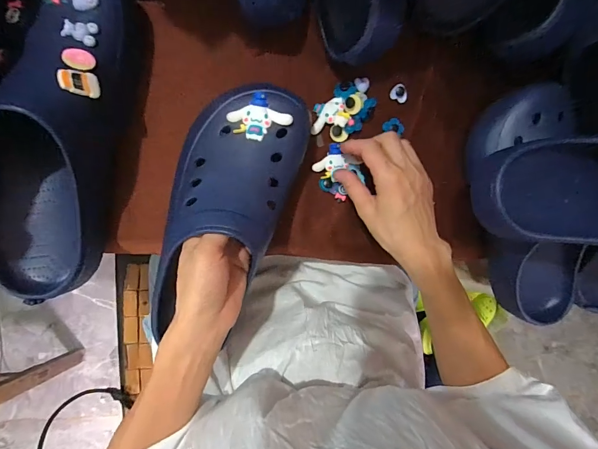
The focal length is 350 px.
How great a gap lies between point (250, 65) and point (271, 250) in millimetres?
212

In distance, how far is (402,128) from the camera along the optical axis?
399 millimetres

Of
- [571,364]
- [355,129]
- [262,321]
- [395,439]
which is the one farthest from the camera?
[571,364]

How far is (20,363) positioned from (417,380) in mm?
1077

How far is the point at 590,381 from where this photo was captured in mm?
1270

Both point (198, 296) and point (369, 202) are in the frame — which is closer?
point (198, 296)

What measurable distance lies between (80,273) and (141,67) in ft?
0.695

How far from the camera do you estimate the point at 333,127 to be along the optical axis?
0.391 meters

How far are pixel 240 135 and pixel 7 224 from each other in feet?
0.779

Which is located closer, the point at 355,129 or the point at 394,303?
the point at 355,129

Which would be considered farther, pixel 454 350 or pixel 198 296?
pixel 454 350

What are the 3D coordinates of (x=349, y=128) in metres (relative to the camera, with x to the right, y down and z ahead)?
(0.058, -0.109, 0.393)

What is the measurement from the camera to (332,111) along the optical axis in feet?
1.269

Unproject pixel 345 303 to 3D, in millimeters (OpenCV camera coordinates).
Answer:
(66, 110, 486)

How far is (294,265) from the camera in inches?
20.44

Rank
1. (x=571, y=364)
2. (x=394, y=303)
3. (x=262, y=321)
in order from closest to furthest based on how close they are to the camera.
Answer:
(x=262, y=321) < (x=394, y=303) < (x=571, y=364)

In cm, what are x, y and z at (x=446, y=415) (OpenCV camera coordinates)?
(12.4, 16.1, 29.2)

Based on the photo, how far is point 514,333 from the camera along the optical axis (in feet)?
3.942

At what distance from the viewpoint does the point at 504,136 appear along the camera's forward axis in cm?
38.0

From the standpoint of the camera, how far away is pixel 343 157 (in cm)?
38.9

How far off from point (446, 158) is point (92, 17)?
1.313ft

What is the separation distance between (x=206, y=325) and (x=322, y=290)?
0.229 meters

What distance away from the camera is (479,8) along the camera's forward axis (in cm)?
35.6
